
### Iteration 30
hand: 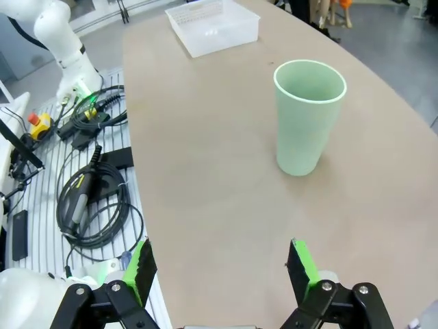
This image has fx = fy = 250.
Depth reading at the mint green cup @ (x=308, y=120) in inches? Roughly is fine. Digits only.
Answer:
11
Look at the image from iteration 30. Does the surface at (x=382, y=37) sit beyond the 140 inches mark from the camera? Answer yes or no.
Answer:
No.

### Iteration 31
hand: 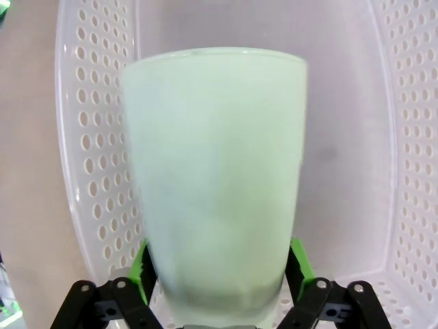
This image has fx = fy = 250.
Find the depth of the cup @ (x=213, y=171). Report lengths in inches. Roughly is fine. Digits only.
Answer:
3
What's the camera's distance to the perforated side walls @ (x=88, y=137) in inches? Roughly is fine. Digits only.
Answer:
5

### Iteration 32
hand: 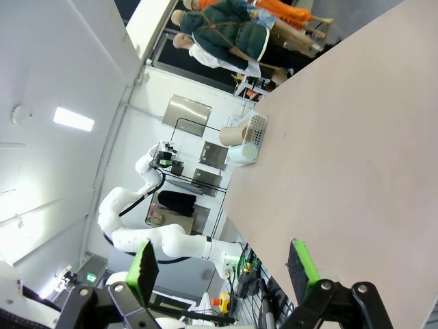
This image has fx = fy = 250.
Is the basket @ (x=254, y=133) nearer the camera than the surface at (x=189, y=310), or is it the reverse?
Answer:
basket @ (x=254, y=133)
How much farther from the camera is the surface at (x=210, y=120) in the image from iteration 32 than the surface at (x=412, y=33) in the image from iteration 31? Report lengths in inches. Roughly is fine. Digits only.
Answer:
163
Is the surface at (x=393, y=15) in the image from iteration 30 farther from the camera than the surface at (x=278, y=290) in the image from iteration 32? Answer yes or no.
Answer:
Yes.
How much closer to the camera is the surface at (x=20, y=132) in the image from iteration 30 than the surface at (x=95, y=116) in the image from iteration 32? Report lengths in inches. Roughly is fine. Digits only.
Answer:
86
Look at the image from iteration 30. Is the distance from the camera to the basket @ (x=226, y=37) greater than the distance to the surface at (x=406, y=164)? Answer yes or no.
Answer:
Yes.
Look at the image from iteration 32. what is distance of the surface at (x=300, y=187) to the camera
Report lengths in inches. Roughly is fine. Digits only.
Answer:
22
